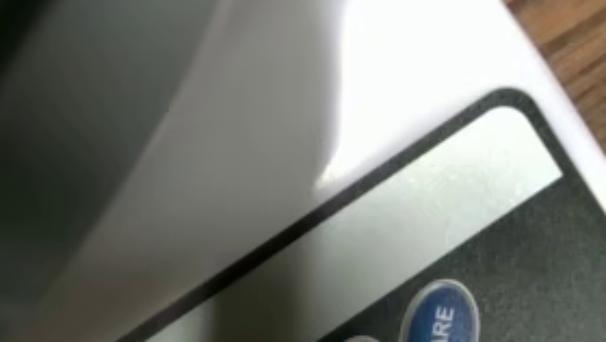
The distance separating the surface at column 111, row 273 and the surface at column 152, row 148 is roughly 19 millimeters.
The camera sees the surface at column 152, row 148 at a depth of 102 millimeters.
The camera sees the surface at column 440, row 206 at a depth of 99 millimeters.
From the viewpoint of this photo, the surface at column 111, row 273 is 99 millimeters away.
In this image, the depth of the surface at column 282, row 254 is roughly 98 millimeters.
From where the picture was taken, the surface at column 11, row 323 is about 100 millimeters away.
The actual distance between the surface at column 501, row 44 and the surface at column 243, row 163 is close to 40 millimeters.
